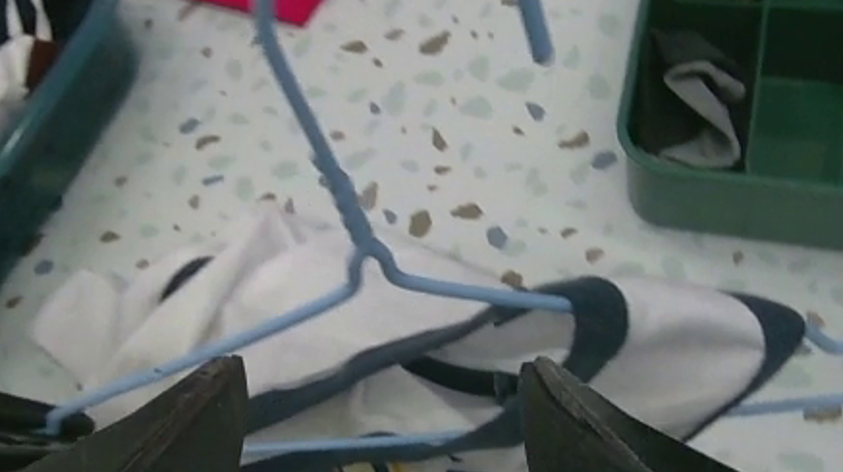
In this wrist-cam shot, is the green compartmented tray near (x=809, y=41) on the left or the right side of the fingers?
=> right
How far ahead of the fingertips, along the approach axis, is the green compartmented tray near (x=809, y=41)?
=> 28.8 centimetres
